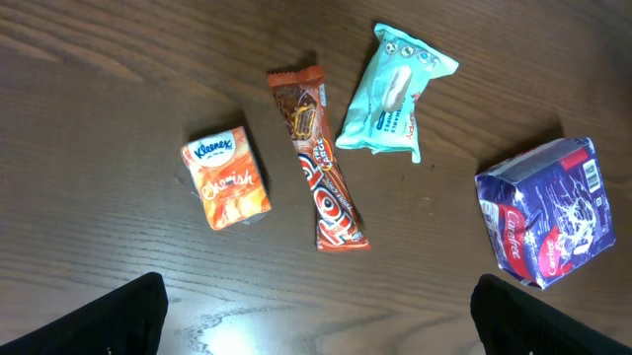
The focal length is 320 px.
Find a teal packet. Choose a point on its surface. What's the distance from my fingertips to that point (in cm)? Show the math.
Where the fingertips would meet: pixel (315, 291), depth ≈ 9.5 cm
Teal packet: pixel (407, 63), depth ≈ 28.3 cm
Ahead = object depth - fingertip depth = 28.3 - 9.5 = 18.8 cm
Right of the fingertips ≈ 7.9 cm
Down from the fingertips ≈ -13.5 cm
Total distance = sqrt(ahead^2 + right^2 + down^2) = sqrt(18.8^2 + 7.9^2 + (-13.5)^2) = 24.5 cm
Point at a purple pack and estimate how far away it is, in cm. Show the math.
Position in the image: (545, 205)
Edges: (530, 151), (566, 273)
Span in pixels = sqrt((566 - 530)^2 + (273 - 151)^2) = 127 px
Real span ≈ 13.3 cm
Depth = focal length * real span / span in pixels = 320 * 13.3 / 127 = 33.5 cm
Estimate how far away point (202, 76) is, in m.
0.278
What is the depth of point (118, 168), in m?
0.265
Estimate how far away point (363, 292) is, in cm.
33.4
